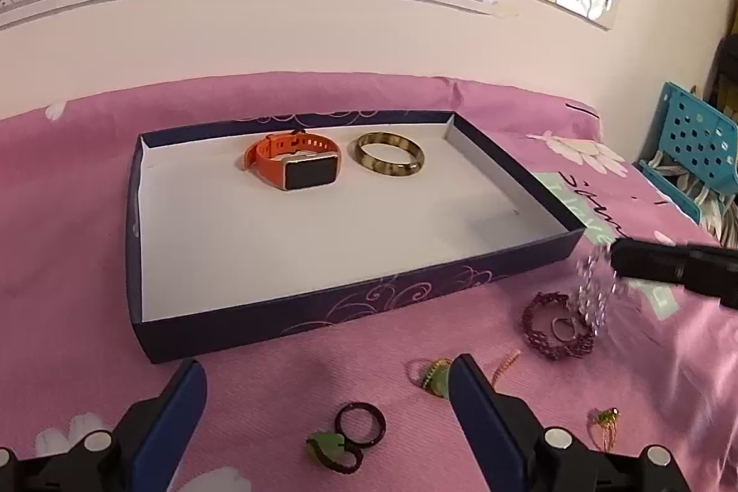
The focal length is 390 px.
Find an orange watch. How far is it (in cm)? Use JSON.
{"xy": [293, 171], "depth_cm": 26.2}
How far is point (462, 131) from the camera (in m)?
0.348
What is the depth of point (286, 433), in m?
0.151
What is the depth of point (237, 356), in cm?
17.7
